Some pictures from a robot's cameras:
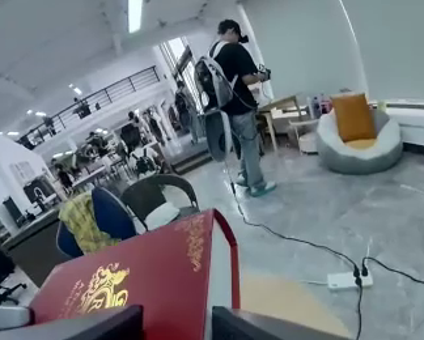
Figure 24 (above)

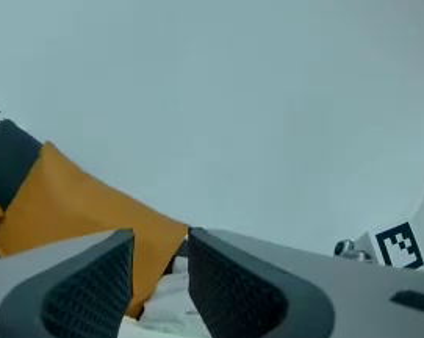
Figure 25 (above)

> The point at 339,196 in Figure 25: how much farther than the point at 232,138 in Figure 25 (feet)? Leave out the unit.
0.5
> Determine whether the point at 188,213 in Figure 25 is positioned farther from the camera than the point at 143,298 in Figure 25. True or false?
true
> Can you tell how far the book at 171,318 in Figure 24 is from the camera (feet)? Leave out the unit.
0.3
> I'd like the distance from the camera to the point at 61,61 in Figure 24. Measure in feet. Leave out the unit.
9.1
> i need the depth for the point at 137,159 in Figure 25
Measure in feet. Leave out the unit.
2.6
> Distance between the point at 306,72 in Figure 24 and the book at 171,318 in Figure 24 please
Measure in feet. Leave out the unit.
11.2
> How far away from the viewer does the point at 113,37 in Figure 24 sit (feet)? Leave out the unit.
9.8
